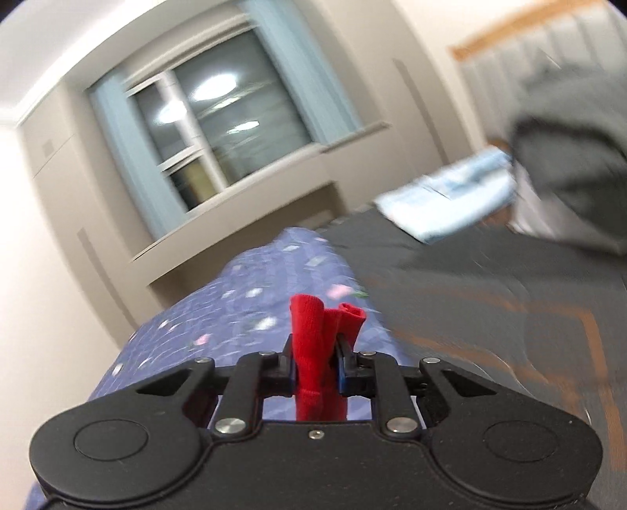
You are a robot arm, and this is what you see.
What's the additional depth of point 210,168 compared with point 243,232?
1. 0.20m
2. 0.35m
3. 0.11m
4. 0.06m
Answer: 2
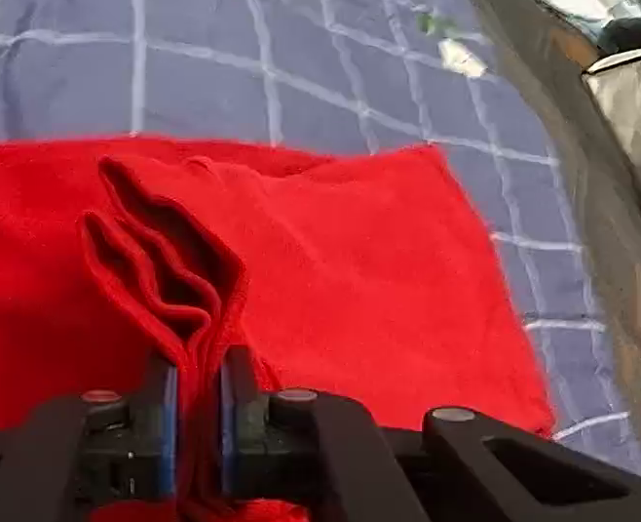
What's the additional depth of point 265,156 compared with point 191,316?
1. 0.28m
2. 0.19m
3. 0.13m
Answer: 3
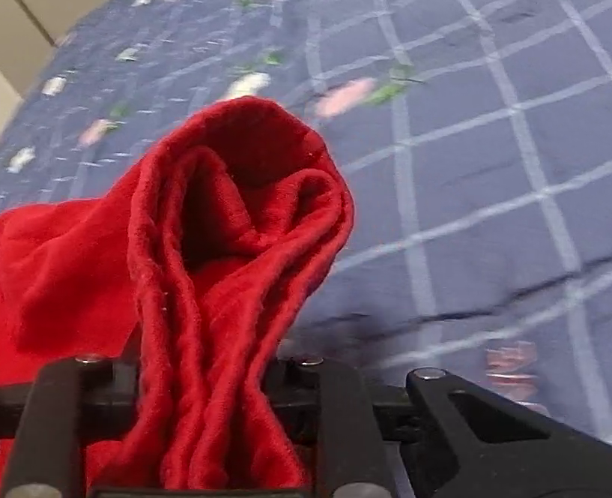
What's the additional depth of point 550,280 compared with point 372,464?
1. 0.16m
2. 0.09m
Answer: 1
